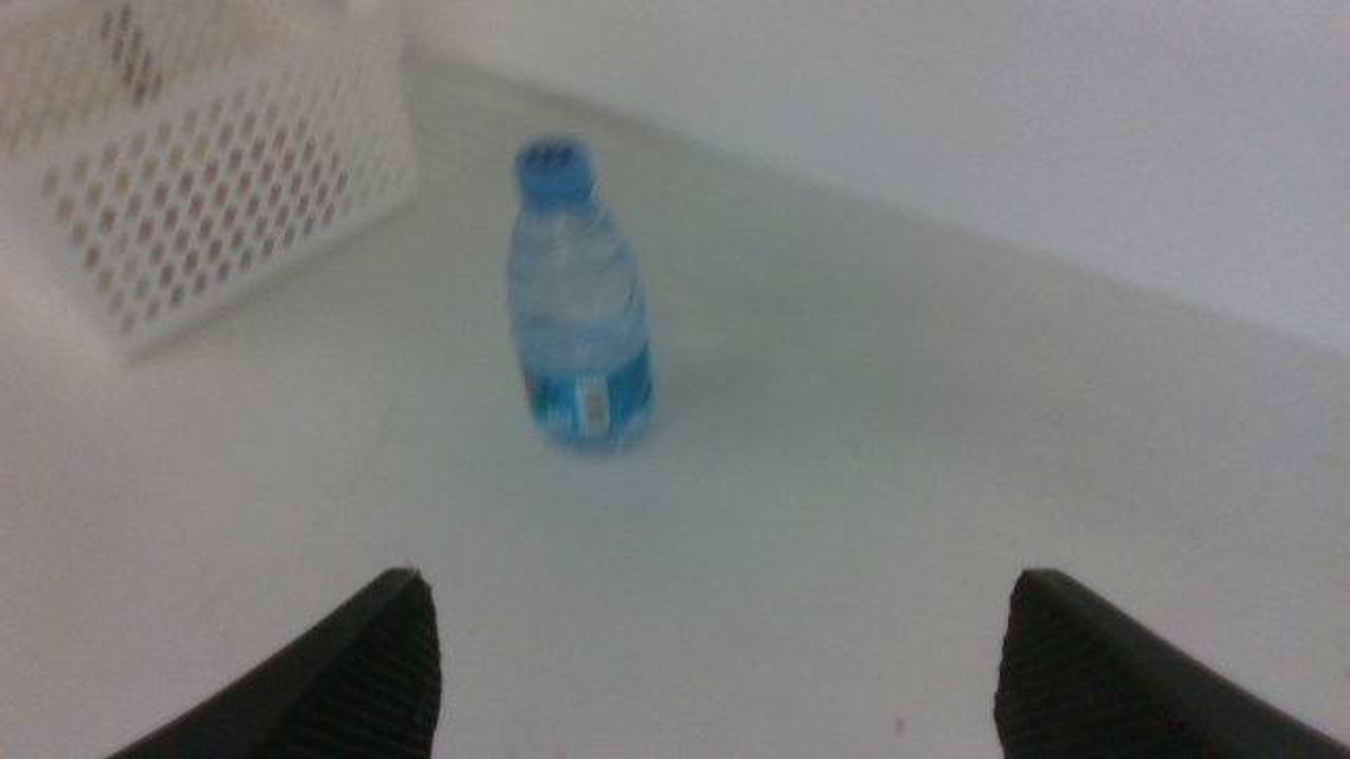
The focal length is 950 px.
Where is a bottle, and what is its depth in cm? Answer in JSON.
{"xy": [574, 285], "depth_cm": 41.2}
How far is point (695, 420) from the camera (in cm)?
51.3
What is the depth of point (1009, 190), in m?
0.598
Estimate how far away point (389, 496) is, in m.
0.481
